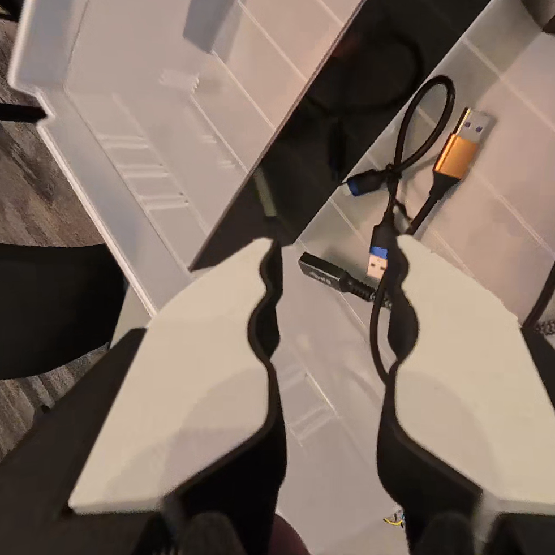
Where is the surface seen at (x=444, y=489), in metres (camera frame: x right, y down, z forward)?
(0.024, 0.030, 0.062)

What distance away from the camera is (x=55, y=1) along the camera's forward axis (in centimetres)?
23.9

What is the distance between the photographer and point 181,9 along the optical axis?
274 millimetres

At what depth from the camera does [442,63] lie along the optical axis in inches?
7.99

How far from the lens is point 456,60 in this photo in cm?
19.9

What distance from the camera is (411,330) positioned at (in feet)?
0.298

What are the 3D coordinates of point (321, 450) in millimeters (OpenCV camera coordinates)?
(23, 83, 218)

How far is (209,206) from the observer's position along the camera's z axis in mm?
276

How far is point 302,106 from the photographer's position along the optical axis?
0.576ft

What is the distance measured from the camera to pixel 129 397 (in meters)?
0.081

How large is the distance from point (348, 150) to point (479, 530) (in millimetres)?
193

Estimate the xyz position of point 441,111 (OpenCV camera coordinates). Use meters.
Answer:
(0.079, -0.078, 0.208)

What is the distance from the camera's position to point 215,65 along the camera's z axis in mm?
302
